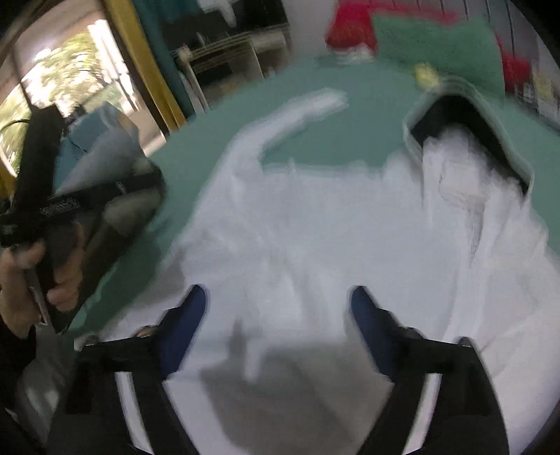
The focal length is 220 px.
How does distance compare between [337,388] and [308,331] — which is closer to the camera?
[337,388]

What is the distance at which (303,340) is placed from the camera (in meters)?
0.175

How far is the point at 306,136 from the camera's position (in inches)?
15.26

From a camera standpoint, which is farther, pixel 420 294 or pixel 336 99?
pixel 336 99

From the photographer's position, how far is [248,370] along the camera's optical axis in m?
0.168

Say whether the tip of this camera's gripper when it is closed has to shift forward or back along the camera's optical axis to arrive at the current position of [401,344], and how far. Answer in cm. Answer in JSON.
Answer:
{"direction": "back", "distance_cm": 6.6}

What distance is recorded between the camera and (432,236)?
0.191 metres

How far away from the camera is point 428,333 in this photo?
13.8cm

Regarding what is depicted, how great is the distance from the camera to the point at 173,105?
1126mm

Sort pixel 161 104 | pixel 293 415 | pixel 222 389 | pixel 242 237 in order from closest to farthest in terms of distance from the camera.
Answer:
pixel 293 415 < pixel 222 389 < pixel 242 237 < pixel 161 104

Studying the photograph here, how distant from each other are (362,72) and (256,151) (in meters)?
0.662

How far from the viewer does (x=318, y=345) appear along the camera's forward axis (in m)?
0.168

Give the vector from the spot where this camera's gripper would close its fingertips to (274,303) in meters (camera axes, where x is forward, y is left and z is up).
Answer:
(0.077, 0.004, -0.032)

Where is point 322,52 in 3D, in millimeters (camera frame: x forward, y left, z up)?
(1196, -348, 1394)

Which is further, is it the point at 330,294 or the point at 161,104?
the point at 161,104

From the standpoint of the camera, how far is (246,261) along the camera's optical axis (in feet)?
0.807

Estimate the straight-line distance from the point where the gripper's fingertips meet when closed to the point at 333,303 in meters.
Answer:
0.082

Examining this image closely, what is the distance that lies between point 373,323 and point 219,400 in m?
0.167

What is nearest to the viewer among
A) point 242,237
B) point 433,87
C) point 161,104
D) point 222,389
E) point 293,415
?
point 293,415

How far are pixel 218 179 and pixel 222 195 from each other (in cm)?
5.3

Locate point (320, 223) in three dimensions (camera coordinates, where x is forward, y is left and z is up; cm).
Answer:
(25.0, -5.0, 1.2)

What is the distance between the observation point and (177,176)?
451 millimetres

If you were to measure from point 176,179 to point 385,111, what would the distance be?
495 millimetres

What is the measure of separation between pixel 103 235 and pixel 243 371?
206 millimetres

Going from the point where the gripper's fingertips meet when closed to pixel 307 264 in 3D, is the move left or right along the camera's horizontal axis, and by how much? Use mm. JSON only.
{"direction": "right", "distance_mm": 30}

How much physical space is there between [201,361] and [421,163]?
378 millimetres

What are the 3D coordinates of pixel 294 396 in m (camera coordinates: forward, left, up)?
(0.144, -0.014, -0.136)
